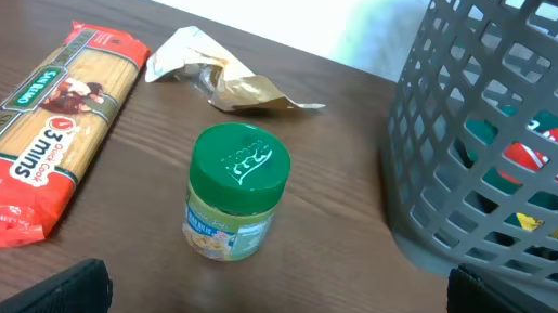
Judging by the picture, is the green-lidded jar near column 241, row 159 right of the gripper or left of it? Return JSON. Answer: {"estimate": "left"}
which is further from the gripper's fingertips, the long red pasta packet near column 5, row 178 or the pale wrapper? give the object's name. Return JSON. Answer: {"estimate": "pale wrapper"}
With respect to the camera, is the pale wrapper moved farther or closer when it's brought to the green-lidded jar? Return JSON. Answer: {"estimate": "closer"}
